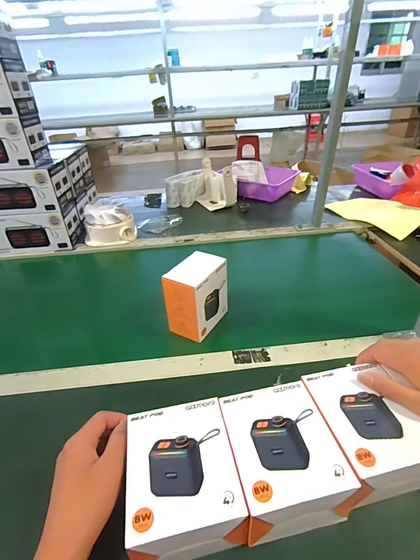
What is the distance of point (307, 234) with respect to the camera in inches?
33.03

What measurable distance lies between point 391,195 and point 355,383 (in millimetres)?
836

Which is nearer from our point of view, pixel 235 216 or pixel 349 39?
pixel 349 39

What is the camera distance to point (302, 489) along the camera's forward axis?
0.253 meters

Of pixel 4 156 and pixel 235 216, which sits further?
pixel 235 216

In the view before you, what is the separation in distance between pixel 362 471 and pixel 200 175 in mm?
922

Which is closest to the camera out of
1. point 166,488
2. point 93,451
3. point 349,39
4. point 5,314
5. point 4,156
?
point 166,488

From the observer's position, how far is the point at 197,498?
25.1cm

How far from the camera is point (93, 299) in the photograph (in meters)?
0.860

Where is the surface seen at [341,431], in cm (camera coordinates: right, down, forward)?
(12.8, 14.6, 29.3)

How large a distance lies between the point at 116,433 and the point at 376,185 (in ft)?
3.463

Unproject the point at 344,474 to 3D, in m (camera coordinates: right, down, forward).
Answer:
(0.116, 0.168, 0.261)

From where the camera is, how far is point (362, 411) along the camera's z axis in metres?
0.308

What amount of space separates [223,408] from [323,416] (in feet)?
0.334

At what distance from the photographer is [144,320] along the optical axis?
0.893 m

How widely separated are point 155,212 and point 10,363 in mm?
579

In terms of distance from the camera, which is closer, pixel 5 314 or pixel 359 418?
pixel 359 418

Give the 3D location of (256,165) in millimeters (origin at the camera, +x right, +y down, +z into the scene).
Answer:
(170, -416, 1096)

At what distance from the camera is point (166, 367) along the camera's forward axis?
0.449 metres

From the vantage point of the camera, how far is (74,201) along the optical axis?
812 mm

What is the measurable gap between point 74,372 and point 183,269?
223 mm

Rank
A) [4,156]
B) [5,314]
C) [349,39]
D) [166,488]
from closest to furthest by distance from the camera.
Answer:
[166,488]
[349,39]
[4,156]
[5,314]

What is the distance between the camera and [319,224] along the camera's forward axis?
808 mm
